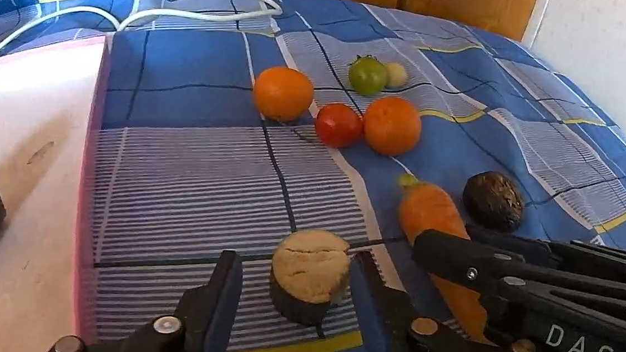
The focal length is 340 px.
Query: Tell me how wide the orange at (281, 92) is.
Result: about 3.9 cm
Query: What's the depth of the orange at (281, 92) in this frame?
Result: about 21.6 cm
Query: How far away from the viewer does the carrot sit?
Result: about 15.6 cm
